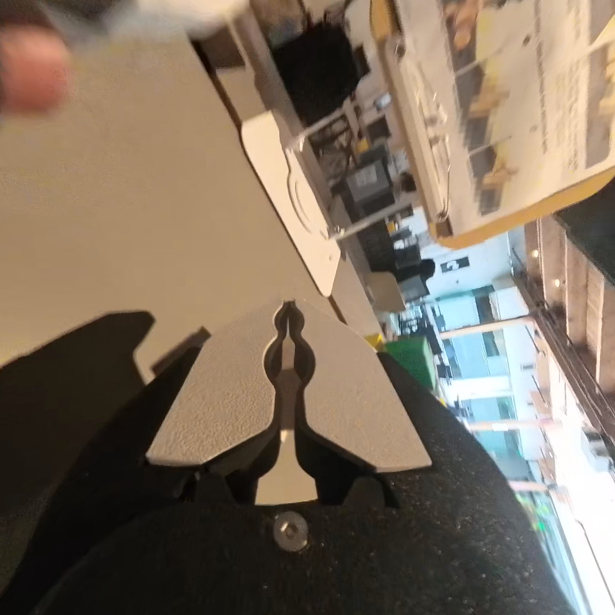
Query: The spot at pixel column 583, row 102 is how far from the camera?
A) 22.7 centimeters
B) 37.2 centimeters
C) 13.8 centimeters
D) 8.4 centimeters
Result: B)
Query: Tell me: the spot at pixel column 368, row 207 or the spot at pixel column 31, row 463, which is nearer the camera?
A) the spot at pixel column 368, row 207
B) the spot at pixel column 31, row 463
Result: B)
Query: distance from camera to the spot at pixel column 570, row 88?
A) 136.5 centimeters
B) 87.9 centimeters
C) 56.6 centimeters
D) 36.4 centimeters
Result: D)
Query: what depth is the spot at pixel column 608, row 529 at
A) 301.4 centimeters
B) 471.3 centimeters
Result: B)
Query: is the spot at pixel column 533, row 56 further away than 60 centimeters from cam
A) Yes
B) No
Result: B)
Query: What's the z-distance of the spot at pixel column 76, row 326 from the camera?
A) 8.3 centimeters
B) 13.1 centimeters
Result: B)
